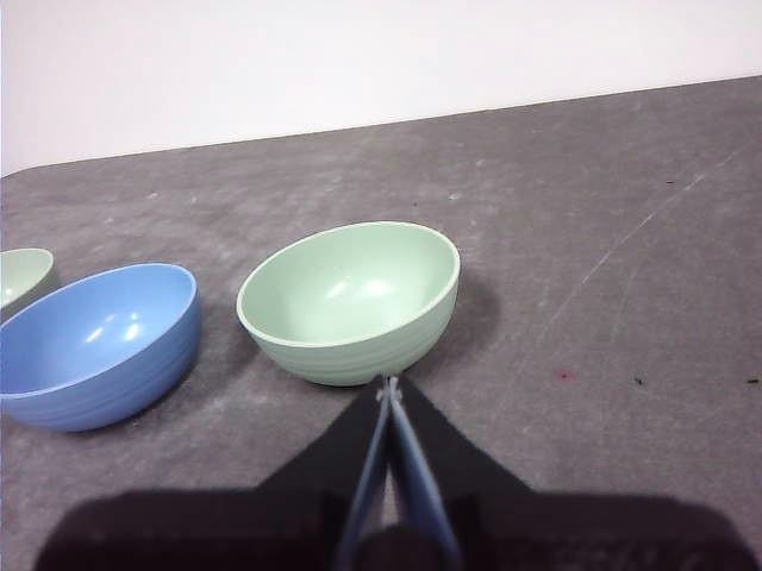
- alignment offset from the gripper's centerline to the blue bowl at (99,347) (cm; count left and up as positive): (20.8, -11.1)
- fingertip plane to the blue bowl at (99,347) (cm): 22.9
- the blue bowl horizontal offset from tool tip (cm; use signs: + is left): 20.8
